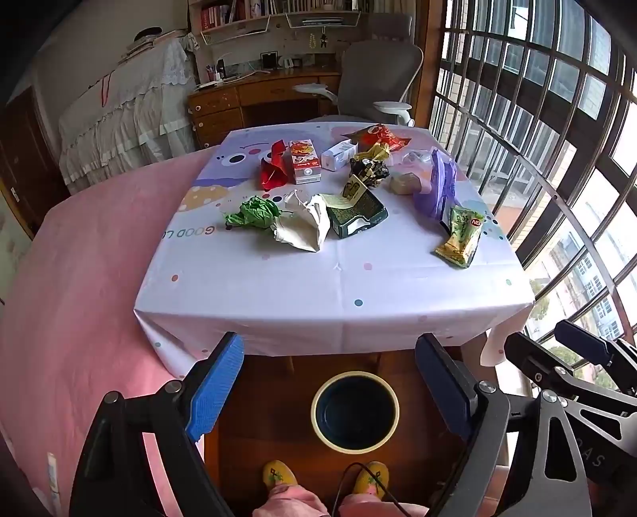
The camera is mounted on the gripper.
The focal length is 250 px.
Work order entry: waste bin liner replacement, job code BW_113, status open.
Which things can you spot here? There are crumpled wrappers, small boxes, a purple bag, a table, a bin, a grey office chair, a wooden desk and a barred window.
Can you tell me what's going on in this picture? Crumpled wrappers, bags and small boxes are scattered on a covered table in a room, with a bin on the floor in front and black gripper arms at the edges of the view.
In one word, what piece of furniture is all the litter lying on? Table
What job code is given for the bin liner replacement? The job code is BW_113.
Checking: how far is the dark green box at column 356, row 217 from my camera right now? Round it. The range from the camera to the dark green box at column 356, row 217 is 38 centimeters.
